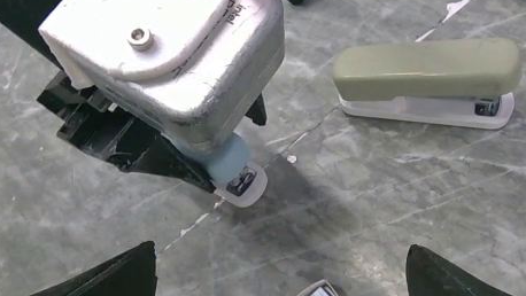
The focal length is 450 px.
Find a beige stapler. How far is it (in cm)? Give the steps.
Pixel: (451, 83)
Opposite edges: (335, 84), (517, 84)
Size in the image = 517 − 335 = 182 px
Physical size ≈ 10.0 cm
Distance = focal length × physical size / size in the image = 450 × 10.0 / 182 = 24.7 cm
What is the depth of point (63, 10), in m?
0.101
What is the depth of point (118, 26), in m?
0.101
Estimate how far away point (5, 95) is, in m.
0.396
